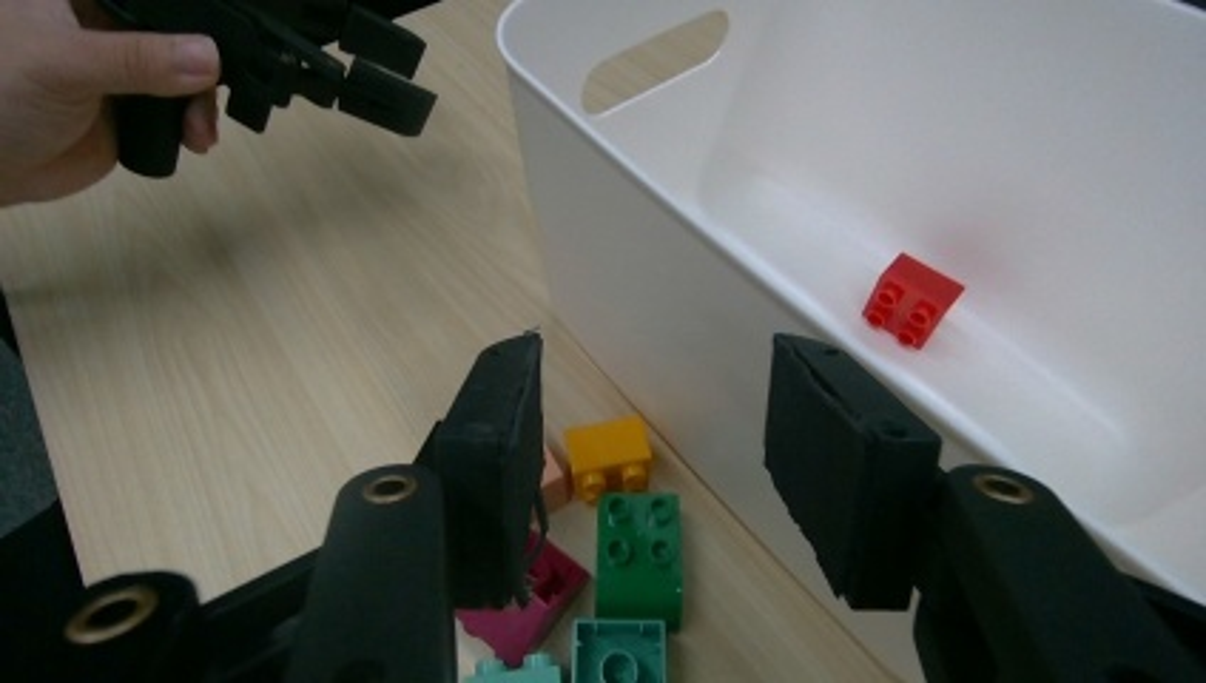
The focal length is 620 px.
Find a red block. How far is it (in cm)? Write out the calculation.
Location: (914, 294)
Edges: (889, 332), (931, 268)
Size in the image = √((931 − 889)² + (332 − 268)²) = 77 px
True size ≈ 3.5 cm
Distance = focal length × true size ÷ size in the image = 620 × 3.5 ÷ 77 = 28.2 cm
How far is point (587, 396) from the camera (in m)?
0.287
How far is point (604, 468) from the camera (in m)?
0.236
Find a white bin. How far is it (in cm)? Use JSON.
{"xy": [968, 135], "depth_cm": 26.4}
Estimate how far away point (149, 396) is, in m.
0.293
